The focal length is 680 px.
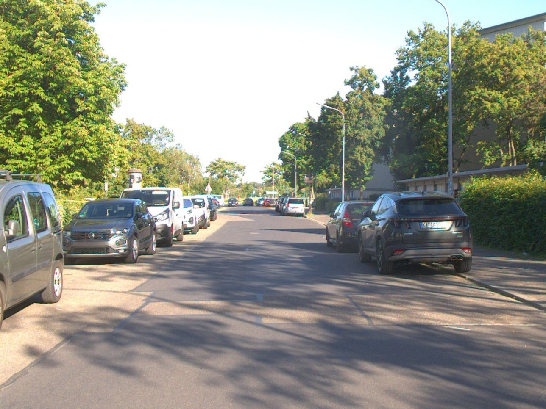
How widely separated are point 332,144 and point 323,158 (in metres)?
1.63

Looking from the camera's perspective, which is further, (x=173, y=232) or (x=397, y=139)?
(x=397, y=139)

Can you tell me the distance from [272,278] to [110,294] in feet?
11.3

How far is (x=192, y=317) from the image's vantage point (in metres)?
9.14

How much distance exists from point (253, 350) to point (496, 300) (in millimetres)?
5069

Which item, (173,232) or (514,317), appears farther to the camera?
(173,232)

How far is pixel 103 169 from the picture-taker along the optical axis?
29.2m

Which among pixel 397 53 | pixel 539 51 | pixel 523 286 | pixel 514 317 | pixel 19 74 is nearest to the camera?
pixel 514 317

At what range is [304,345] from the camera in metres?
7.30

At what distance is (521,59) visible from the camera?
48.4 m

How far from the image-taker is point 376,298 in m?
10.9

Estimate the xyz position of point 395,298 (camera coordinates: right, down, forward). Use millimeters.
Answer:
(1951, 1426, 10916)

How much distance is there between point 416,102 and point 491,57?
8.16 m

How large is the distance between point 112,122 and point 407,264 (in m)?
17.3

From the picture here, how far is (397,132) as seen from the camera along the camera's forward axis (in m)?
58.3

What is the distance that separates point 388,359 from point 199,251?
15106mm

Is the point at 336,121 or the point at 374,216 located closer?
the point at 374,216

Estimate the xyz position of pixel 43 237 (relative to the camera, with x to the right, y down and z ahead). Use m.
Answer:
(-3.26, 0.45, 9.69)

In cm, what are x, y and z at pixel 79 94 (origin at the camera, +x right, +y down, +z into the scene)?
(-772, -417, 2718)

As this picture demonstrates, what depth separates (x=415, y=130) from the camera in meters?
60.9

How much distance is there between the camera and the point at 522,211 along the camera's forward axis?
1849 centimetres

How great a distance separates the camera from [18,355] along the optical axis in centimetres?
701

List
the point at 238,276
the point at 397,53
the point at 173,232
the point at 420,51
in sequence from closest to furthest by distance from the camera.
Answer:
1. the point at 238,276
2. the point at 173,232
3. the point at 420,51
4. the point at 397,53
